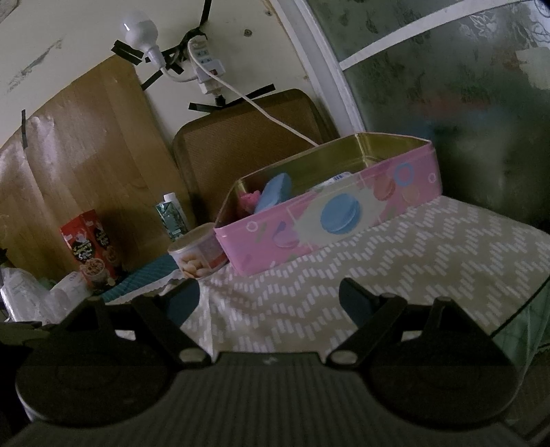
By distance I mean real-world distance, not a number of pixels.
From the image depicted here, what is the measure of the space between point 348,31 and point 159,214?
57.9cm

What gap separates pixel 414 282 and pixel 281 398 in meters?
0.18

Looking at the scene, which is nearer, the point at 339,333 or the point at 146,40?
the point at 339,333

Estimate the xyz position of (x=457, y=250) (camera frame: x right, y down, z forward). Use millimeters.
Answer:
(166, 27, 179)

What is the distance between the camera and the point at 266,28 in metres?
0.54

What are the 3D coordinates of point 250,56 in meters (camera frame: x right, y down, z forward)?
(-0.045, -0.411, 0.550)

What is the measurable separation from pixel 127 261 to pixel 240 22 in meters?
0.70

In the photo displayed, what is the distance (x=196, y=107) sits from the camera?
555 mm

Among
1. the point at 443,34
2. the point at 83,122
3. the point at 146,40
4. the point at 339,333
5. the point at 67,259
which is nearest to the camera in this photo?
the point at 339,333

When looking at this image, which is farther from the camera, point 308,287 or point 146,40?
point 146,40

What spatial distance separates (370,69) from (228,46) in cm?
35.0

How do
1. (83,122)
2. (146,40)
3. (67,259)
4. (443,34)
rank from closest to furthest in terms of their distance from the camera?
(443,34) → (146,40) → (83,122) → (67,259)

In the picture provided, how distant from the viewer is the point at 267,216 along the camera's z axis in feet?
0.90

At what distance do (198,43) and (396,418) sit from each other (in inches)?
25.21

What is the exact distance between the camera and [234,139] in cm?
56.0

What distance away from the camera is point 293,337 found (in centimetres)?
18.1

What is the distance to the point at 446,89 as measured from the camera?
0.29 meters

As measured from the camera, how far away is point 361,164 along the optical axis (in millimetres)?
537

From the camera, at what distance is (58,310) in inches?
12.81

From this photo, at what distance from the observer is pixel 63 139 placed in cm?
48.3

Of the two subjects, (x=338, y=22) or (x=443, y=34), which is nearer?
(x=443, y=34)

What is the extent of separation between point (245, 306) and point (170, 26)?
2.207ft

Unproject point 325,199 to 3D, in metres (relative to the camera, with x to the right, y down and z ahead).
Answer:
(0.060, -0.021, 0.266)
